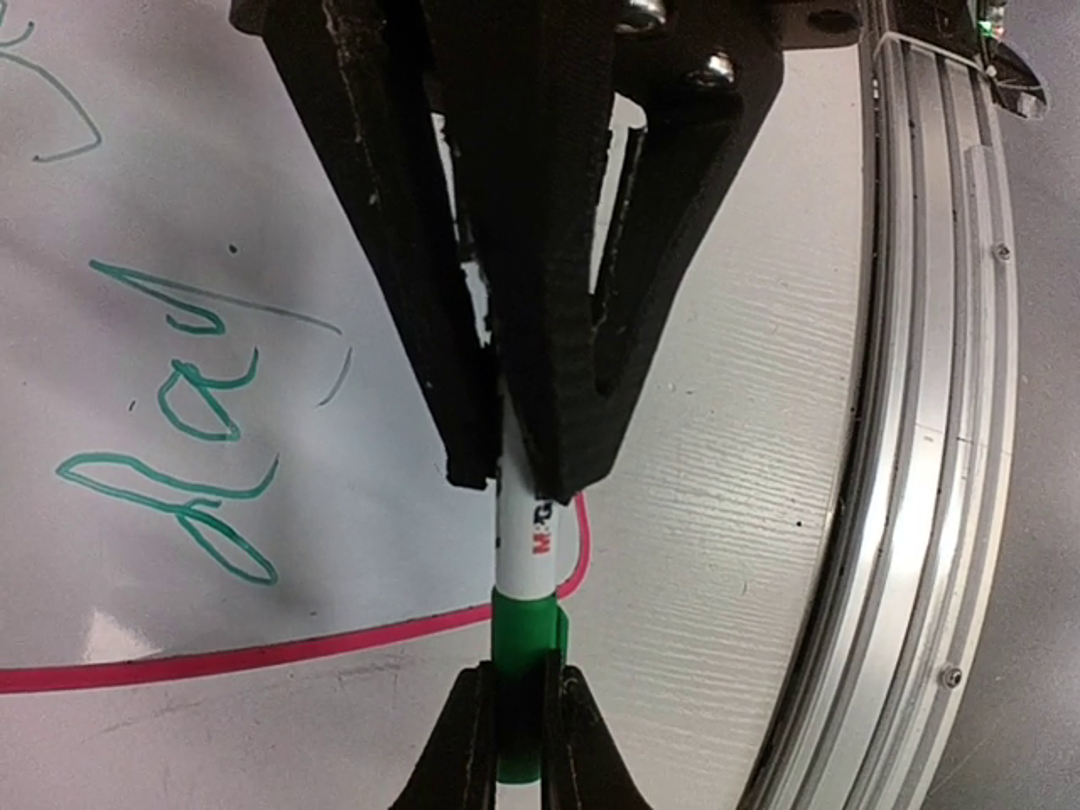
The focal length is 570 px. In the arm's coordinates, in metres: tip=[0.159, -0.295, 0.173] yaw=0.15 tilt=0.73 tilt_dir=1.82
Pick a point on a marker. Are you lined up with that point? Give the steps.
Marker: pixel (527, 615)
Going straight down, the gripper lands at: (527, 684)
Error right in the image ≈ 0.001 m
Error up in the image ≈ 0.015 m
Image right, in the arm's axes = (cos(yaw), sin(yaw)) = (cos(0.15), sin(0.15)) = (0.989, 0.149)
Image up, in the arm's axes = (-sin(yaw), cos(yaw)) = (-0.149, 0.989)
Move = error right * image right + error up * image up = 0.001 * (0.989, 0.149) + 0.015 * (-0.149, 0.989) = (-0.001, 0.015) m
New position = tip + move = (0.159, -0.295) + (-0.001, 0.015) = (0.158, -0.280) m
Length of the move = sqrt((-0.001)^2 + 0.015^2) = 0.015 m
Lined up (within 0.02 m)? 0.015 < 0.02, so yes
